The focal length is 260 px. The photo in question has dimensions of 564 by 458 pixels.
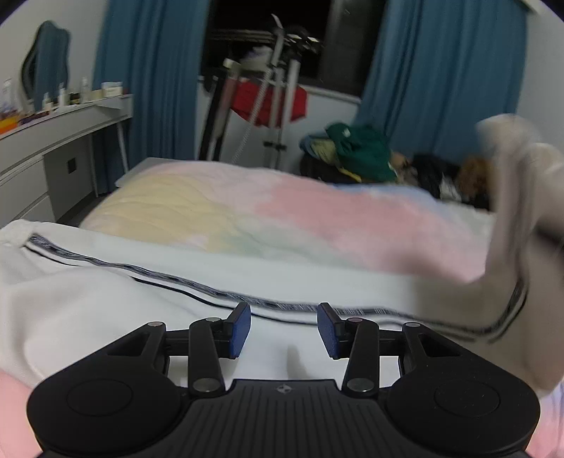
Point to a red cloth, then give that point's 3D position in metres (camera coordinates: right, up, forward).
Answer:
[271,102], at (-0.069, 0.748, 1.227)

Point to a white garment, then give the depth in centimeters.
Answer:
(105, 302), 18.4 centimeters

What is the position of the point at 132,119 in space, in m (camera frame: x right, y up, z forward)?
(-1.103, 0.925, 1.520)

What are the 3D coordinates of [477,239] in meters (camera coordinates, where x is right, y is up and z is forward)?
(0.554, 0.020, 0.611)

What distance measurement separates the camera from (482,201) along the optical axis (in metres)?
1.118

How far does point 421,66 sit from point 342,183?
1.138 m

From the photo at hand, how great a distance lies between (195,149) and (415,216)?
5.252ft

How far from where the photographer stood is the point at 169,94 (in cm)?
146.3

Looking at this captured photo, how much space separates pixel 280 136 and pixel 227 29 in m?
1.328

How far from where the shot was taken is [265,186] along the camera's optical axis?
57.5 cm

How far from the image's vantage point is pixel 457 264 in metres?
0.503

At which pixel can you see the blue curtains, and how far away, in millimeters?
[154, 73], 1377 millimeters

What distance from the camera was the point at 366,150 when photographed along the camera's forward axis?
1.370m

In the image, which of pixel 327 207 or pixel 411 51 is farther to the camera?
pixel 411 51

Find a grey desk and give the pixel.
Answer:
[53,140]

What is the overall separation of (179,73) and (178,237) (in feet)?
5.316

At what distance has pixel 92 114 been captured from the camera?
1015 mm

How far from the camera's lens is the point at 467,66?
123.6 cm

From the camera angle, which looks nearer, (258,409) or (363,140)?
(258,409)

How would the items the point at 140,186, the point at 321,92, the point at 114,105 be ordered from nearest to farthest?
the point at 140,186, the point at 114,105, the point at 321,92

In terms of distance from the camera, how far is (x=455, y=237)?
1.909ft
